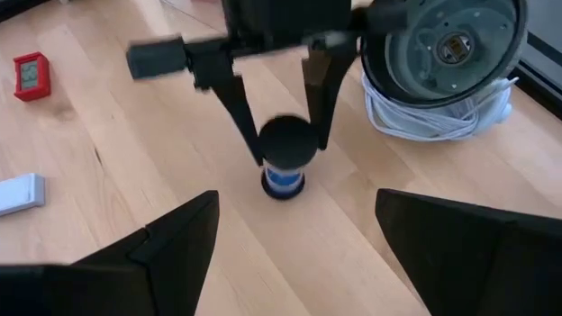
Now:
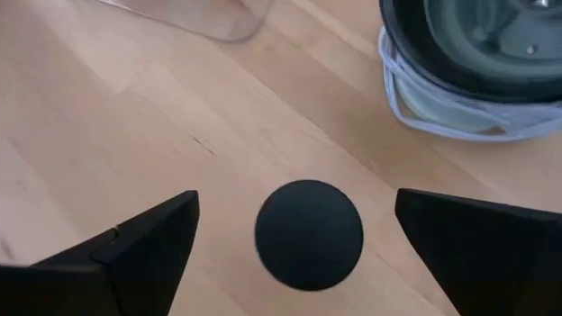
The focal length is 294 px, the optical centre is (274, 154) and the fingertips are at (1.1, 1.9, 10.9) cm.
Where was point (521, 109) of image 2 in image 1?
[447, 121]
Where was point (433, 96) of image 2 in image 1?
[396, 112]
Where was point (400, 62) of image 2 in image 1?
[376, 92]
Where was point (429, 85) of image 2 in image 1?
[394, 104]
